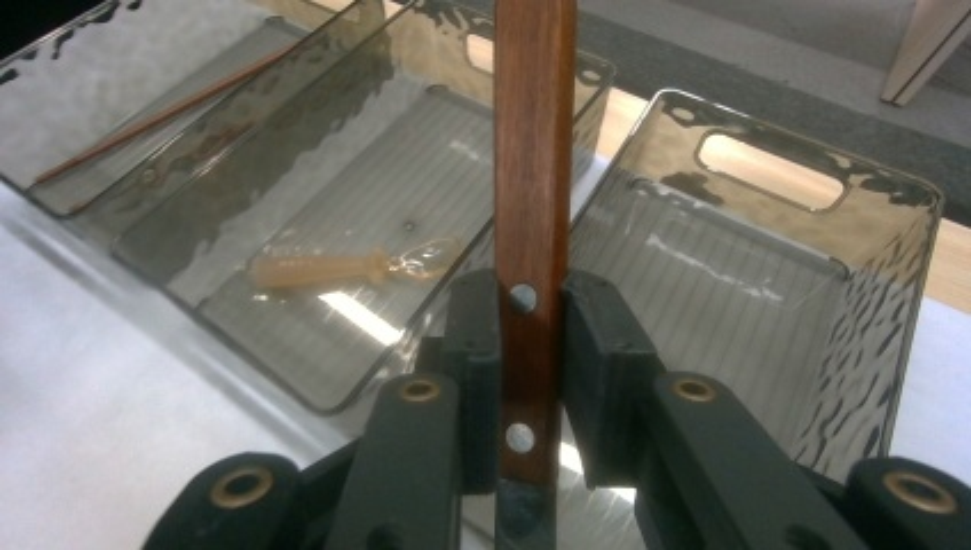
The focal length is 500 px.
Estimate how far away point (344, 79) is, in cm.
34.1
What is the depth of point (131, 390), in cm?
28.6
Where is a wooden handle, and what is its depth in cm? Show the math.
Pixel: (543, 28)
Endpoints: (495, 242), (566, 242)
Size in the image = 566 - 495 = 71 px
Real size ≈ 1.2 cm
Depth = focal length * real size / size in the image = 500 * 1.2 / 71 = 8.5 cm
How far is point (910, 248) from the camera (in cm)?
25.0
